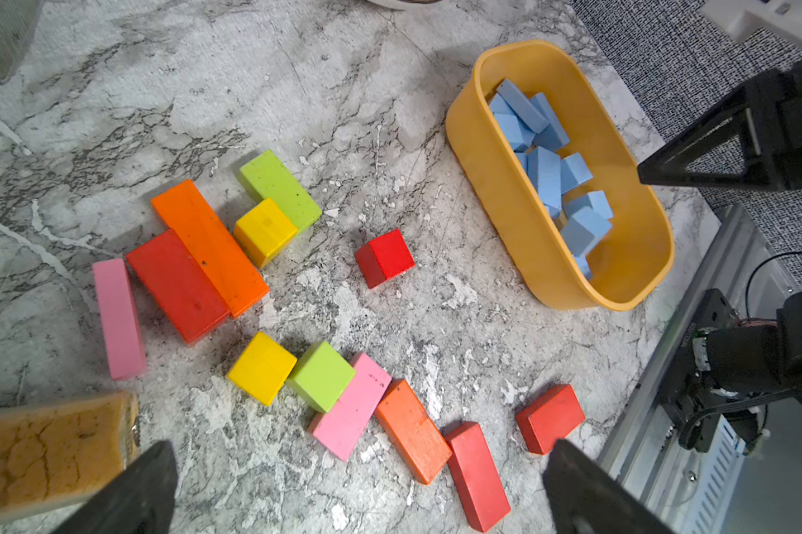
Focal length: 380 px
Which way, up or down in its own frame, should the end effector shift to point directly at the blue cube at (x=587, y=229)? down
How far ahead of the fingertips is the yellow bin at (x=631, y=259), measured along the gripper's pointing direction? 26.2 centimetres
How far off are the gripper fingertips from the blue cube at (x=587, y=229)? 35.0 centimetres
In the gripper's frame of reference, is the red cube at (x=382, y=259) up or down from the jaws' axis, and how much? down 4.0 centimetres
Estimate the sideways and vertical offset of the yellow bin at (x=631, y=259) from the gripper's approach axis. right 27.3 centimetres, then down 9.0 centimetres
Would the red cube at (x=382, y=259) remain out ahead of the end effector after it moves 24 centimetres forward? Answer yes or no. no
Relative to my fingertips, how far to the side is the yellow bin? right 27.3 centimetres
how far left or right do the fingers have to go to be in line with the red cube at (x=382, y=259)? right 2.0 centimetres
